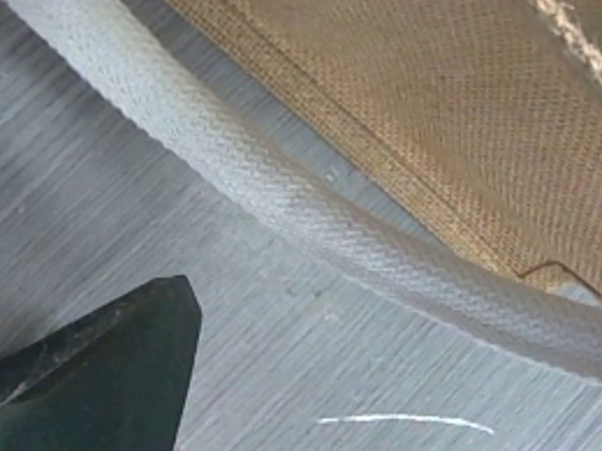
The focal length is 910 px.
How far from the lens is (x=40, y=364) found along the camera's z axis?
0.363 ft

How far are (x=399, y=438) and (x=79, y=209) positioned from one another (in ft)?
0.501

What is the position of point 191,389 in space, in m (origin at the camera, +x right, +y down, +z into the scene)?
(-0.038, 0.058, 0.337)

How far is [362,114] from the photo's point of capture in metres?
0.328

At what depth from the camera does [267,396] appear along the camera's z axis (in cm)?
34.6

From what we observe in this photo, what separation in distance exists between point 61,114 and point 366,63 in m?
0.099

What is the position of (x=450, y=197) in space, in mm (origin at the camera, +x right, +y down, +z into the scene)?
(57, -11, 341)

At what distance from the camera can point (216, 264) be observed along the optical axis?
1.084 ft

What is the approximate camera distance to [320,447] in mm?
356

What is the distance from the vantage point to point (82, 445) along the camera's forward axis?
0.368 feet

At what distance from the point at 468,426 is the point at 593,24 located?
0.175 metres

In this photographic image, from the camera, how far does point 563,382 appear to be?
38.6cm

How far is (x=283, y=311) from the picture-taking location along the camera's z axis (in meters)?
0.342

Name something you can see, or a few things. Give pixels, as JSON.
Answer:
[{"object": "cream handle strap", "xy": [119, 91]}, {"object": "burlap wall", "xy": [397, 33]}]

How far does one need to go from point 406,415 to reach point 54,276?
0.144 metres
